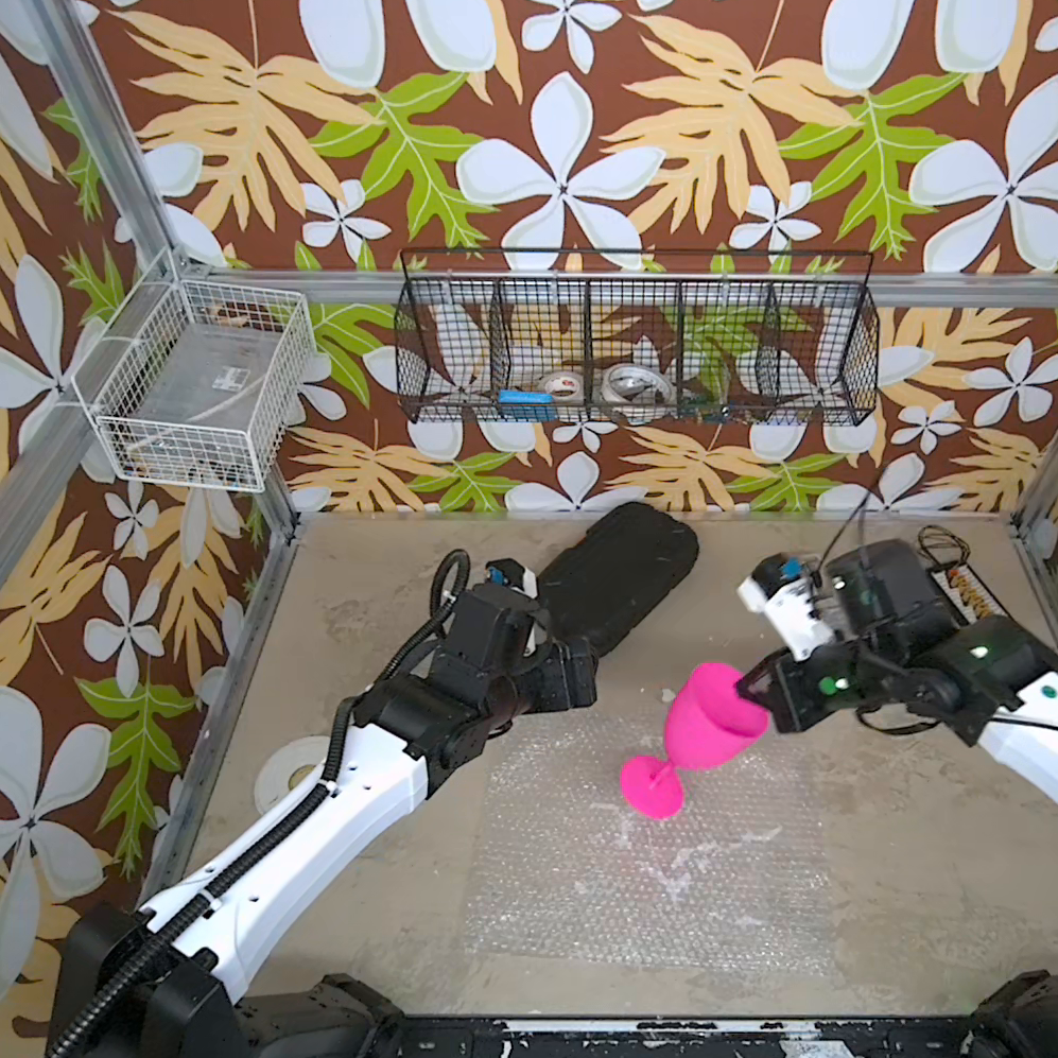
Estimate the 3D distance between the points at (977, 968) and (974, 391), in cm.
74.4
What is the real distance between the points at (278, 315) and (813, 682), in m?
0.776
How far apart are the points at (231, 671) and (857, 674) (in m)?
0.892
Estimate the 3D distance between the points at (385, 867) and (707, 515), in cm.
71.6
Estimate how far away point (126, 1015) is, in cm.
43.8
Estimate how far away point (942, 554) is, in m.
1.161
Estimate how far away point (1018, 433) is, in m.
1.160
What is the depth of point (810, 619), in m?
0.669
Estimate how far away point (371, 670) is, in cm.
105.8
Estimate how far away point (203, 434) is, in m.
0.774
